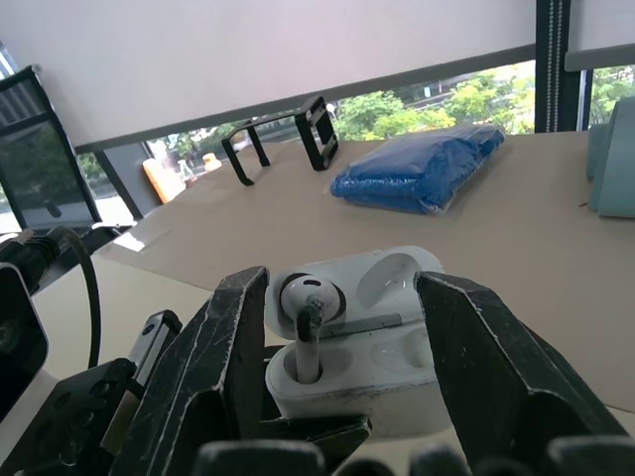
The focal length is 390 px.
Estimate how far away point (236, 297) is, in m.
0.077
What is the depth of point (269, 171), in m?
0.650
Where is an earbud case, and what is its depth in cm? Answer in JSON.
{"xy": [387, 381], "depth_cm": 9.6}
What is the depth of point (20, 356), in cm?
11.6
